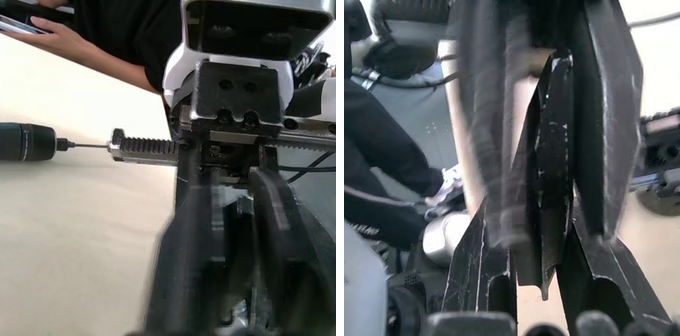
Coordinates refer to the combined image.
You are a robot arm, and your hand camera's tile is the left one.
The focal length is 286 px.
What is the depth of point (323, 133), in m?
0.129
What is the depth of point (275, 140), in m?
0.125
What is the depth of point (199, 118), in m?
0.105
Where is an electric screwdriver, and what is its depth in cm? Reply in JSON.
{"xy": [17, 141], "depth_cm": 26.6}
